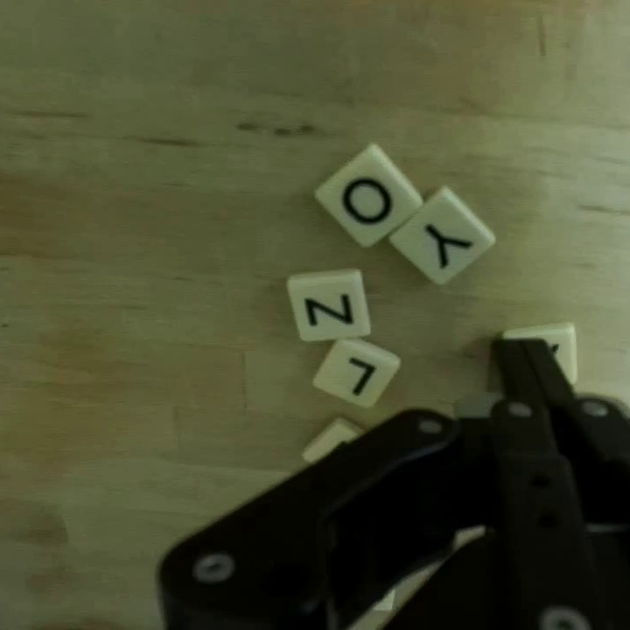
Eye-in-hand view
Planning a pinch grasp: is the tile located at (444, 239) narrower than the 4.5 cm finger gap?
yes
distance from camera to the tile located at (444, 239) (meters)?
It's about 0.154 m away.
